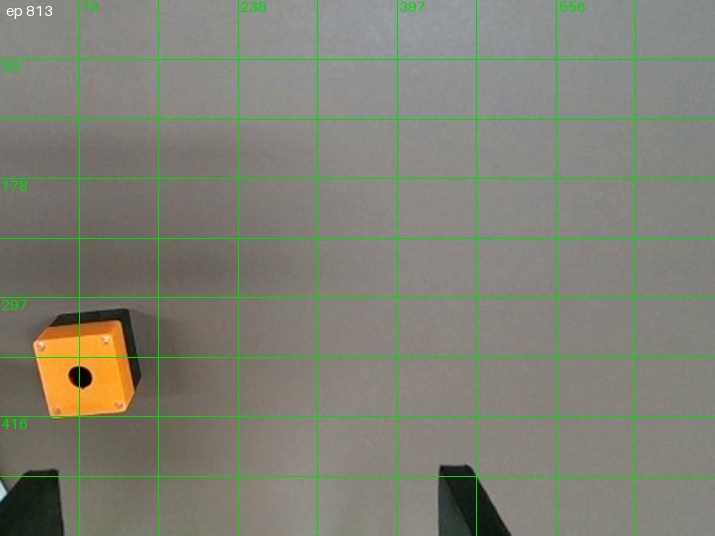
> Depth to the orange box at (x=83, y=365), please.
57.0 cm
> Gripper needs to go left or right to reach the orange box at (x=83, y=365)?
left
